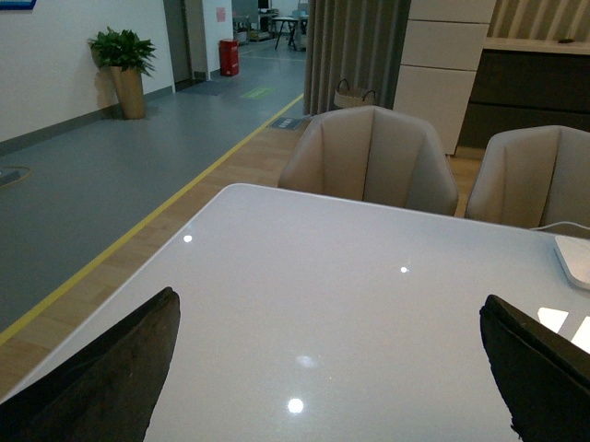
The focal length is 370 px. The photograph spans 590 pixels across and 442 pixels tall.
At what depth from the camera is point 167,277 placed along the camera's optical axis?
2.028 feet

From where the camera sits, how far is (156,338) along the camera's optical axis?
0.08 m

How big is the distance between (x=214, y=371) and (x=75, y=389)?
1.424 ft

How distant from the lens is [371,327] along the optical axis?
535 millimetres

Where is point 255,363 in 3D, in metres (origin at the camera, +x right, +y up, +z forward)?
(-0.050, -0.177, 0.475)

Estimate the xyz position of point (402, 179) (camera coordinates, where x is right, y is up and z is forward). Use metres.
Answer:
(0.264, 0.116, 0.901)

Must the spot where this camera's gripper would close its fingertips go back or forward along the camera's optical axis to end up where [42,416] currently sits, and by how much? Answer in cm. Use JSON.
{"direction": "back", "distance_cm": 4.4}

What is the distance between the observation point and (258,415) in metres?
0.42

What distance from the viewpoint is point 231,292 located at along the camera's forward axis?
591 millimetres

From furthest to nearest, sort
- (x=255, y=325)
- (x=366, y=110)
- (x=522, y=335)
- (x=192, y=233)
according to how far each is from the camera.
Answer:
(x=366, y=110) → (x=192, y=233) → (x=255, y=325) → (x=522, y=335)

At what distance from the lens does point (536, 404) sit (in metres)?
0.08

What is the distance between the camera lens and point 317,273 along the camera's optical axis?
2.095 ft

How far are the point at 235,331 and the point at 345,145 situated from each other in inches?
22.10

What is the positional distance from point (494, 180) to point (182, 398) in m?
0.77

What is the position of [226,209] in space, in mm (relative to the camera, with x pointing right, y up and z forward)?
(-153, 38, 824)

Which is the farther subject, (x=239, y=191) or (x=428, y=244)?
(x=239, y=191)

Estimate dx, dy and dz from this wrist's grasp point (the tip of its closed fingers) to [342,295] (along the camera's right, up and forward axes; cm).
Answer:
(6.8, -9.0, 49.3)

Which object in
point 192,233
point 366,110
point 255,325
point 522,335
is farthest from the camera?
point 366,110

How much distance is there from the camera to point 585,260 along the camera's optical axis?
67.6 centimetres

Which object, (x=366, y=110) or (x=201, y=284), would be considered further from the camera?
(x=366, y=110)

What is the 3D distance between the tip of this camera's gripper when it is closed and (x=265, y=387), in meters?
0.39

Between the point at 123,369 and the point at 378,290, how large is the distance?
0.56 m

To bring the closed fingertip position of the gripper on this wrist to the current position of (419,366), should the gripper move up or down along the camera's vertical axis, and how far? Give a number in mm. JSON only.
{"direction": "down", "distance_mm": 161}

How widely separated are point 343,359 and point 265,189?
516 mm

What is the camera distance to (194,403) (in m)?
0.43

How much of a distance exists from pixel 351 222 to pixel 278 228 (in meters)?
0.16

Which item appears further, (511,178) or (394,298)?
(511,178)
